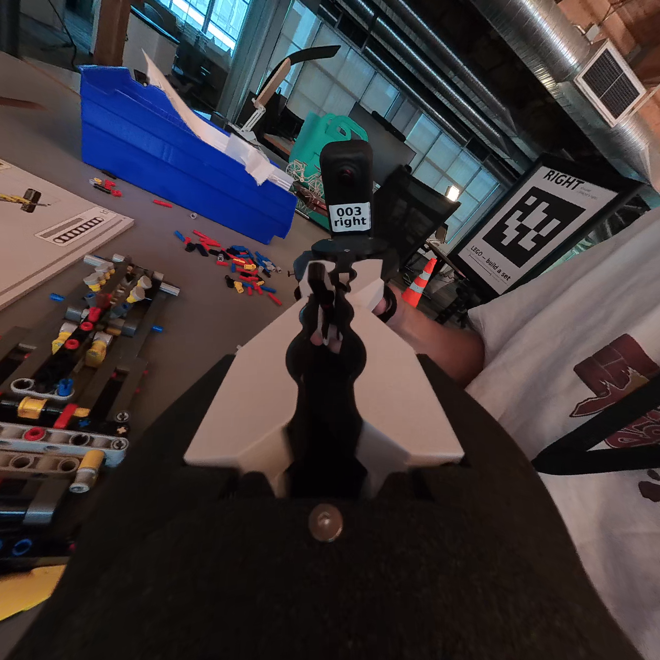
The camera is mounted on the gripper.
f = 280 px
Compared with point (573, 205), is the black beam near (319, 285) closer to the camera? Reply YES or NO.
YES
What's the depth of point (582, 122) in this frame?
Close to 3.051 metres.
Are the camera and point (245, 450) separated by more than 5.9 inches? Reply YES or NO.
NO
